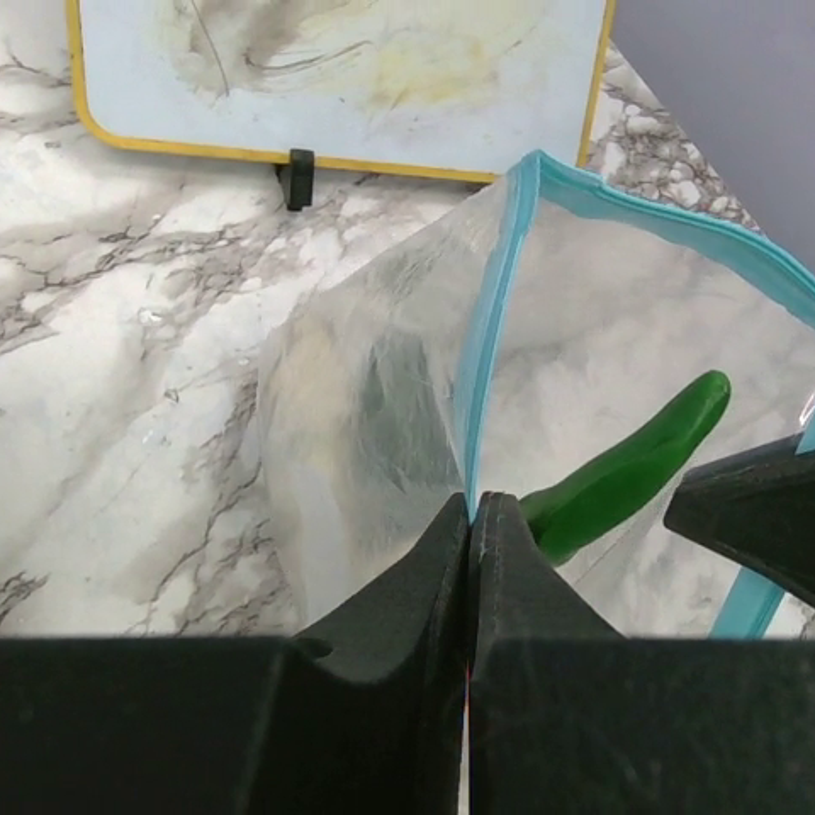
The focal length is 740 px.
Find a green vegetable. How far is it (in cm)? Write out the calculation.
Position in the image: (595, 500)
Opposite edges: (620, 443), (654, 493)
Apparent span = sqrt((654 - 620)^2 + (493 - 443)^2) = 60 px
True span: about 1.2 cm
Distance = focal length * true span / apparent span = 740 * 1.2 / 60 = 14.8 cm
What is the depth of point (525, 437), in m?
0.460
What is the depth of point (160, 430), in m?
0.370
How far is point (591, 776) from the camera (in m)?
0.030
